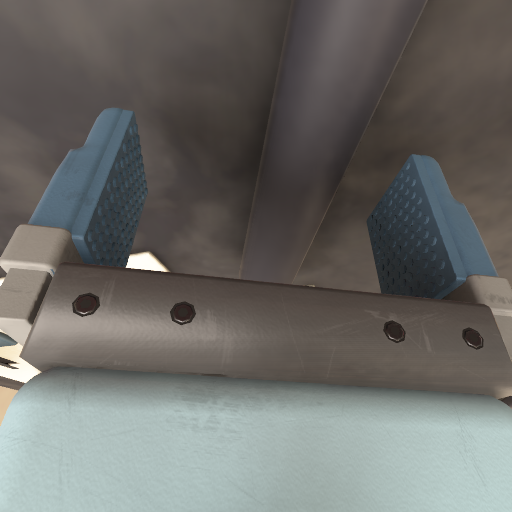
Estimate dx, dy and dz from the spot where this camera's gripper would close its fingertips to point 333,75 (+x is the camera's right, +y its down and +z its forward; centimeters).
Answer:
(1.7, -1.9, -3.5)

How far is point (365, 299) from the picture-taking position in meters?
0.072

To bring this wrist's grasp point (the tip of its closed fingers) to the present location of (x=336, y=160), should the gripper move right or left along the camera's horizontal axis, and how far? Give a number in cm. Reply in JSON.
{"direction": "right", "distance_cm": 2.4}

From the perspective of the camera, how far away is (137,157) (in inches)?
4.52

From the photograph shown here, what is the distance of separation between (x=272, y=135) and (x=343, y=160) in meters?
0.027

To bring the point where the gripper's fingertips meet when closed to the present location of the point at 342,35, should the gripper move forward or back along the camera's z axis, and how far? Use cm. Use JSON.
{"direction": "back", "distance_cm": 4.3}

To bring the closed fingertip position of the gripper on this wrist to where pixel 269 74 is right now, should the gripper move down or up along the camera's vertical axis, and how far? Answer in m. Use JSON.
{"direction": "up", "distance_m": 0.038}

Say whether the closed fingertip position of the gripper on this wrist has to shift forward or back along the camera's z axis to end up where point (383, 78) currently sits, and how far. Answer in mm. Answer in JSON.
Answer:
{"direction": "back", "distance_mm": 32}

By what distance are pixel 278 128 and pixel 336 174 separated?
0.093ft

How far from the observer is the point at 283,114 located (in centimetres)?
11.0

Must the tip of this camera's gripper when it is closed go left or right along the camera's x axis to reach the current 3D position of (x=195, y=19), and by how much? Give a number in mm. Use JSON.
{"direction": "left", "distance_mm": 26}

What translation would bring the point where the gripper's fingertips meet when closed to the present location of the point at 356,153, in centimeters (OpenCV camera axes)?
(4.2, -1.7, 2.9)

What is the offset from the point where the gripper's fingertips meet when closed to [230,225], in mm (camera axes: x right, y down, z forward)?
(-21, 13, 75)

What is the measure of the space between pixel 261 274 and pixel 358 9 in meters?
0.127

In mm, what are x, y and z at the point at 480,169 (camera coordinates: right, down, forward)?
(110, -42, 162)

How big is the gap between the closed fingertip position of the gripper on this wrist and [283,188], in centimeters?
0.8

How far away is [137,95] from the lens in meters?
0.135

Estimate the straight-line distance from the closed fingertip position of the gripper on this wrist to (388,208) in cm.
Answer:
4.8

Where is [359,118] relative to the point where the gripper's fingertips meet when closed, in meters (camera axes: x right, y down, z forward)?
(0.028, -0.012, -0.022)

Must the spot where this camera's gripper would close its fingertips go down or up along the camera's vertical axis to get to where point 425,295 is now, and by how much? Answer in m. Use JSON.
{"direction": "down", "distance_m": 0.044}
